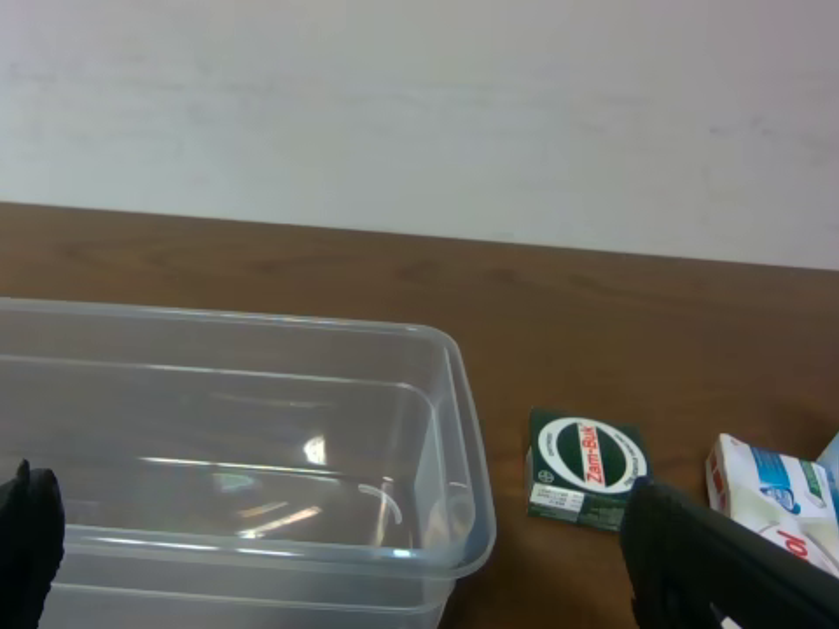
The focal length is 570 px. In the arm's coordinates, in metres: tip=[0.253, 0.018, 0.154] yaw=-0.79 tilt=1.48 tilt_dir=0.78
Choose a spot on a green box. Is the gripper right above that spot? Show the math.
Green box: pixel (584, 453)
Going straight down, the gripper lands: below the image
Offset right in the image ≈ 0.129 m
Offset up in the image ≈ 0.163 m
Image right, in the arm's axes = (cos(yaw), sin(yaw)) = (cos(-0.79), sin(-0.79)) = (0.704, -0.710)
Image up, in the arm's axes = (-sin(yaw), cos(yaw)) = (0.710, 0.704)
Move = offset right × image right + offset up × image up = 0.129 × (0.704, -0.710) + 0.163 × (0.710, 0.704) = (0.207, 0.023) m
Target = tip + move = (0.253, 0.018) + (0.207, 0.023) = (0.460, 0.041) m
Length of the move = √(0.207² + 0.023²) = 0.208 m
Lined up (within 0.02 m)? 0.208 ≥ 0.02, so no
